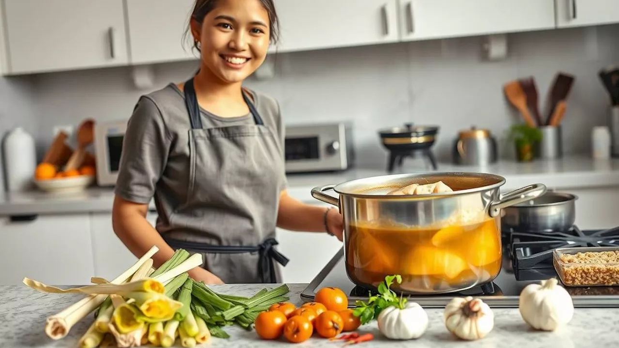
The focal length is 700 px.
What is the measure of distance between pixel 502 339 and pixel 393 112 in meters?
2.24

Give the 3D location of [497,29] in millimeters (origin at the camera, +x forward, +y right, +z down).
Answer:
(2611, 704, -541)

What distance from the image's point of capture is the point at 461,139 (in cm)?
277

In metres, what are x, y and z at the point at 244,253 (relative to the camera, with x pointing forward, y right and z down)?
(1.60, -0.15, 0.18)

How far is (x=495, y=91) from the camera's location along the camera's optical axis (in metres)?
2.97

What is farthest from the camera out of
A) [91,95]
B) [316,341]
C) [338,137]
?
[91,95]

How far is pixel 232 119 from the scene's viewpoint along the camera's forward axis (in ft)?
5.24

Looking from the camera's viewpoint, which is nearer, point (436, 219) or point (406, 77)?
point (436, 219)

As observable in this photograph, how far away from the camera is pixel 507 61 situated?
2.94 metres

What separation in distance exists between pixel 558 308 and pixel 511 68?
2251 millimetres

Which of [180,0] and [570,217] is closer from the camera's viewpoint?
[570,217]

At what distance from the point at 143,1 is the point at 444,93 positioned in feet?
4.28

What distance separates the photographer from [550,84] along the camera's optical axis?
9.59 ft

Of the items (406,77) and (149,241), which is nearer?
(149,241)

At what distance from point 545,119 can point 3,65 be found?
230cm

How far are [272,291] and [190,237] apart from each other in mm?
567

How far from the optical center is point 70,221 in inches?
105

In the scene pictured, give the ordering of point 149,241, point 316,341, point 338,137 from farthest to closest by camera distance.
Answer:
point 338,137 > point 149,241 > point 316,341

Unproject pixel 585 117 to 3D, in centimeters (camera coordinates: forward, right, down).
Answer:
(292, 115, -24)

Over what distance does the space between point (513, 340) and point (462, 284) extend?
5.6 inches

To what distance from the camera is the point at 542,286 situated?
0.89 meters

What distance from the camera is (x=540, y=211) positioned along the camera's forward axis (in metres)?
1.34

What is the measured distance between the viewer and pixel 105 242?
104 inches
